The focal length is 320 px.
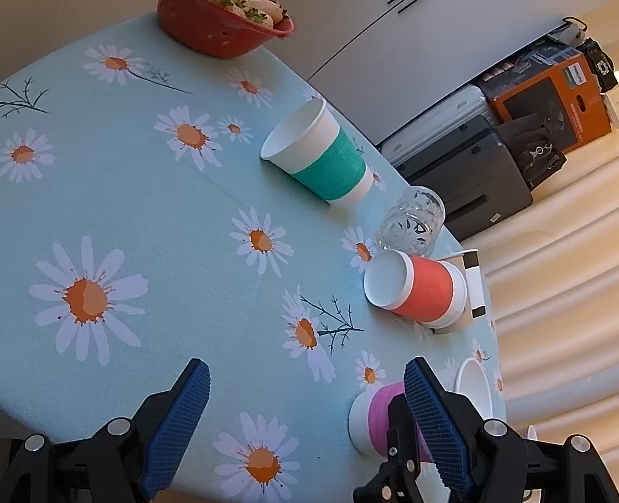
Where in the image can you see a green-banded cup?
(316, 156)

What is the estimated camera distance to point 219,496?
128 millimetres

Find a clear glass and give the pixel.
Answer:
(412, 222)

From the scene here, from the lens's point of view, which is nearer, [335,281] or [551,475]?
[551,475]

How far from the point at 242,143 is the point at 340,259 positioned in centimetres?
13.9

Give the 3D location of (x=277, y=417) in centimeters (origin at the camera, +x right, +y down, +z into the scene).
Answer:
(-2.0, 10.1, 17.8)

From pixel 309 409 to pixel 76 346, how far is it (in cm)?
15.0

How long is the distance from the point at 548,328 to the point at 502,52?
49.44 inches

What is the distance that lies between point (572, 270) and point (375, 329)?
3.526ft

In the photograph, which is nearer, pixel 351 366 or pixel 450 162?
pixel 351 366

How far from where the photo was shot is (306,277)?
255mm

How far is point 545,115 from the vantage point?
1038 millimetres

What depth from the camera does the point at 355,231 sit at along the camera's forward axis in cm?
34.0

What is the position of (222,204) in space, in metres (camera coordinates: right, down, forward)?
(-0.063, -0.035, 0.228)

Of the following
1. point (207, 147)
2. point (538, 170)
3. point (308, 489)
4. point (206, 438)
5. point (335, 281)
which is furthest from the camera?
point (538, 170)

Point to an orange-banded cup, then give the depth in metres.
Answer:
(417, 289), 0.271 metres

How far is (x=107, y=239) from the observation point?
15.5 centimetres

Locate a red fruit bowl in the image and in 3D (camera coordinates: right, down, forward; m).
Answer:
(225,10), at (-0.078, -0.228, 0.232)

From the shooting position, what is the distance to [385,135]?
1.613 m

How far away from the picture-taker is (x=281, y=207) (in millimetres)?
272

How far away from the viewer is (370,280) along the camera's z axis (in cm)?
29.9
